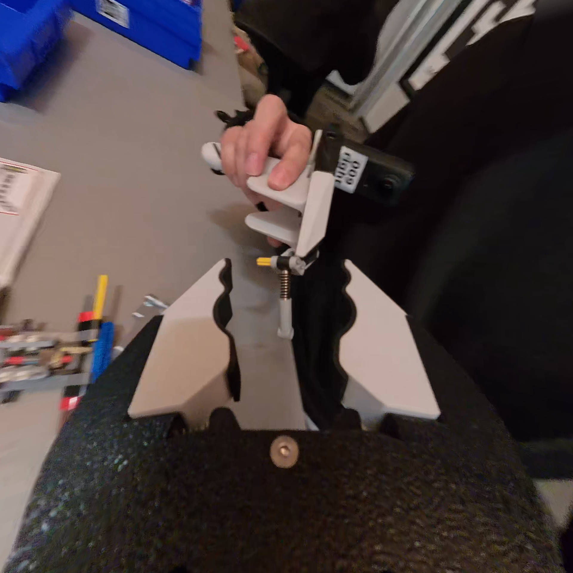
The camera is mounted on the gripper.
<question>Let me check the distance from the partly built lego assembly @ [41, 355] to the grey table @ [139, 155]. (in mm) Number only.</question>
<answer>269</answer>
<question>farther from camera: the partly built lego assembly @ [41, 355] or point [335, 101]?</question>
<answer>point [335, 101]</answer>
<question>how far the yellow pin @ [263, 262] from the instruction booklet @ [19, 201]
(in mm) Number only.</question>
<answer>257</answer>
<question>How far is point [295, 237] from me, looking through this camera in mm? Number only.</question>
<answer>182</answer>
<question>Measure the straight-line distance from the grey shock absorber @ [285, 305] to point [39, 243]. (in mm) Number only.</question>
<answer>242</answer>
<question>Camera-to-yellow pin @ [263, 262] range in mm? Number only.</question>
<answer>143</answer>
